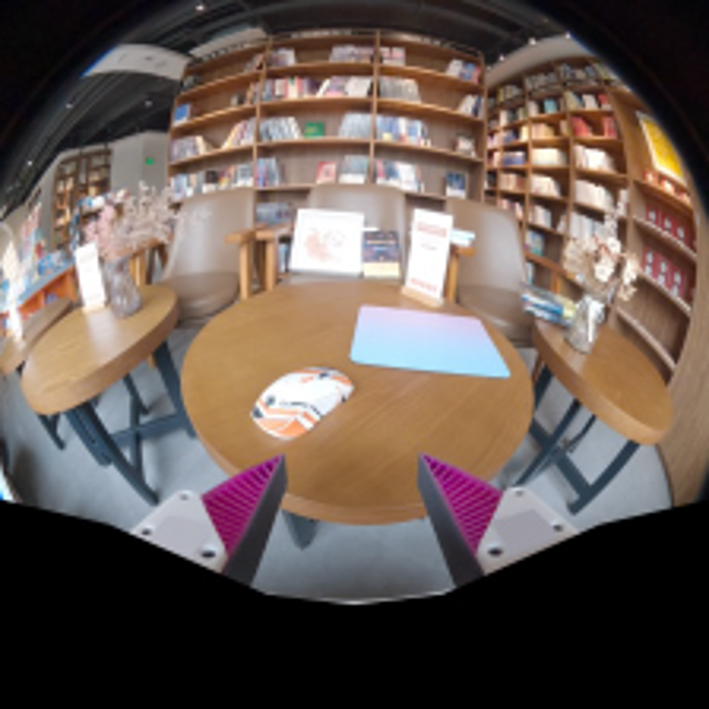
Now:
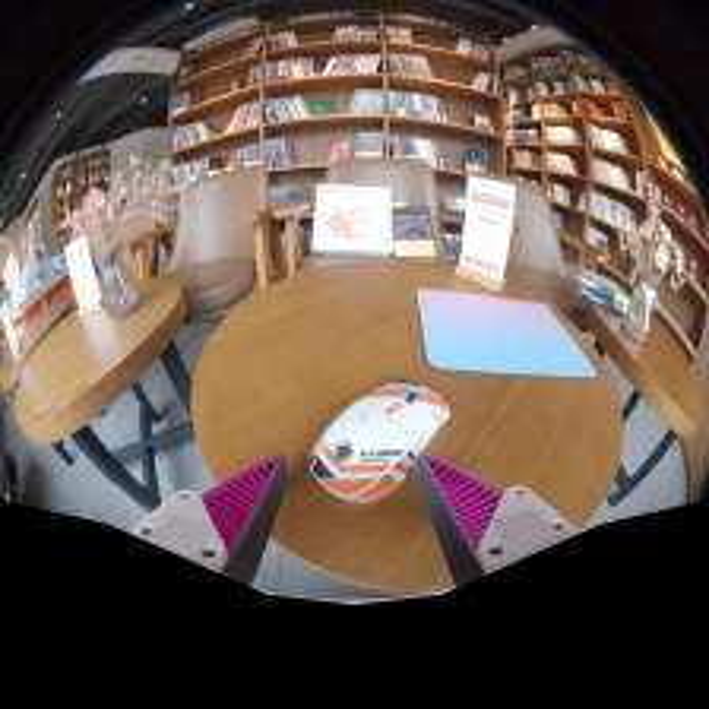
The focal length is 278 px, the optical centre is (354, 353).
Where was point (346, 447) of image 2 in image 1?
[272, 400]
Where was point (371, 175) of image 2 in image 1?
[348, 201]
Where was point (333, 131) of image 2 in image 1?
[322, 152]
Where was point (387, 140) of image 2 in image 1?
[371, 164]
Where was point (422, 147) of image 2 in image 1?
[404, 171]
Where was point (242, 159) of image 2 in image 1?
[235, 176]
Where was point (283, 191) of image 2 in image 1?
[270, 210]
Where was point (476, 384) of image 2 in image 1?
[384, 375]
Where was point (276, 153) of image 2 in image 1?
[267, 172]
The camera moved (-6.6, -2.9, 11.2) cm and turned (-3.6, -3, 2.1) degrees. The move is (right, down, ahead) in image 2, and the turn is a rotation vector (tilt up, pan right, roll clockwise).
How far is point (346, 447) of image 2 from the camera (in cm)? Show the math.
Match in image 1: (272, 400)
Lens distortion: small
With the camera's turn undone = (272, 400) rotated by (3.6, 3, -2.1) degrees = (290, 384)
Disparity in y = 384 - 447 = -63 px
Pixels from centre = 384 - 353 = 31 px
Depth = (focal length * move down - pixels from centre * move ahead) / disparity = (278 * (-2.9) - 31 * 11.2) / (-63) = (-806.2 - 347.2) / (-63) = -1153.4 / (-63) = 18.3 cm
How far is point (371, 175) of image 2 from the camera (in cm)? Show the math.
Match in image 1: (348, 201)
Lens distortion: too large to triangulate
Depth by eye: about 93.3 cm
